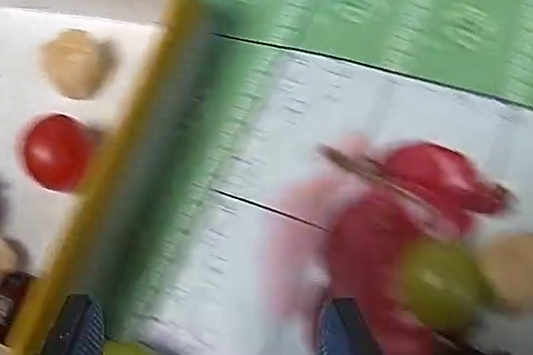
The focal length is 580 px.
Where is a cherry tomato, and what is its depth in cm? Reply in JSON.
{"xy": [58, 144], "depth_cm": 22.3}
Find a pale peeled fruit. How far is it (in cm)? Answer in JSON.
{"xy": [79, 63], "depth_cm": 24.5}
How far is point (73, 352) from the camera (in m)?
0.095
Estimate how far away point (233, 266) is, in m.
0.203
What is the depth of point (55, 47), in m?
0.251
